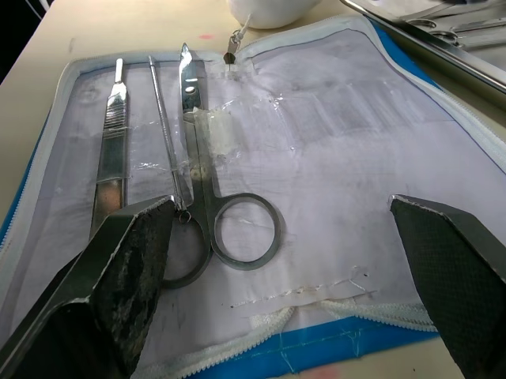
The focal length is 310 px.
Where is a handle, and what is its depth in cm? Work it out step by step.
Position in the image: (222, 204)
Edge pixels: (210, 235), (280, 227)
Apparent span = sqrt((280 - 210)**2 + (235 - 227)**2) = 70 px
Real span ~ 2.3 cm
Distance from the camera = focal length * real span / apparent span = 310 * 2.3 / 70 = 10.2 cm
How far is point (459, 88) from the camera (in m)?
0.154
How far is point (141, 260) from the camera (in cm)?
7.0
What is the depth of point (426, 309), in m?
0.079
